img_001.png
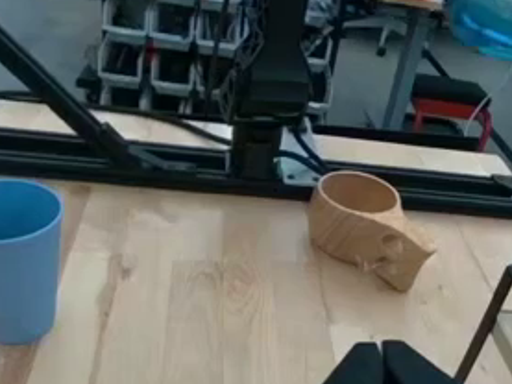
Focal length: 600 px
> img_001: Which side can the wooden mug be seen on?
right
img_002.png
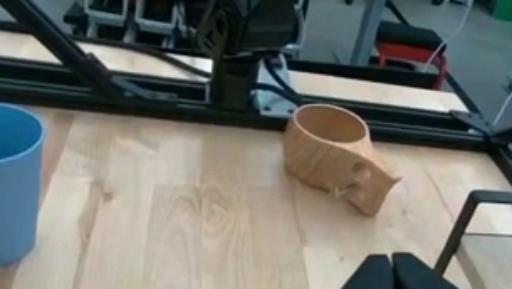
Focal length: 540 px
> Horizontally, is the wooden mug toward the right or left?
right
